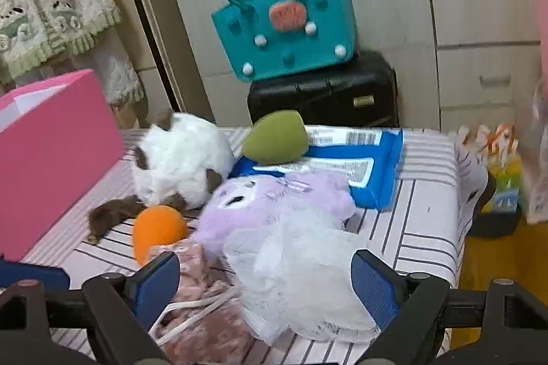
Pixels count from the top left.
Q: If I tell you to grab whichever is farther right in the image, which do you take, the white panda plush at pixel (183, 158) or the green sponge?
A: the green sponge
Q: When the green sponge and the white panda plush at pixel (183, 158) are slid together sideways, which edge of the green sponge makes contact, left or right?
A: left
